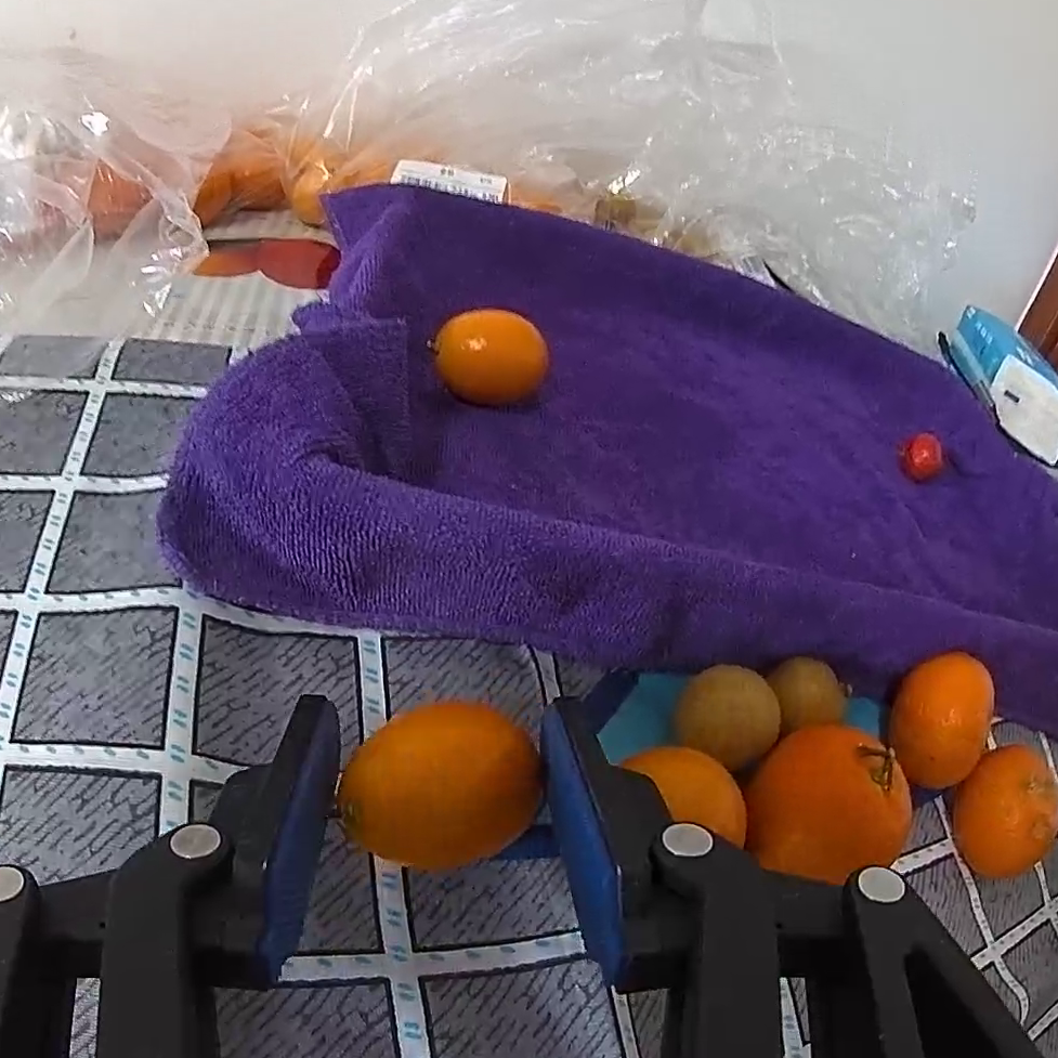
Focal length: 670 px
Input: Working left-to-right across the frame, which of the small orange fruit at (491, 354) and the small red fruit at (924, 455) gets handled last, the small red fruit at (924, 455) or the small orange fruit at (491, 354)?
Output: the small red fruit
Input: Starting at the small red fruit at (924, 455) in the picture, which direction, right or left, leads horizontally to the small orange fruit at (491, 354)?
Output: left
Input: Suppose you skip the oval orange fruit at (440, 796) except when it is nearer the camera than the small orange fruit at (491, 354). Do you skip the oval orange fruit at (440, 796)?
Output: no
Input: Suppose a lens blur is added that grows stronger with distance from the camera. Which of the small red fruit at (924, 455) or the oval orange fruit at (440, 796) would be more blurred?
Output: the small red fruit
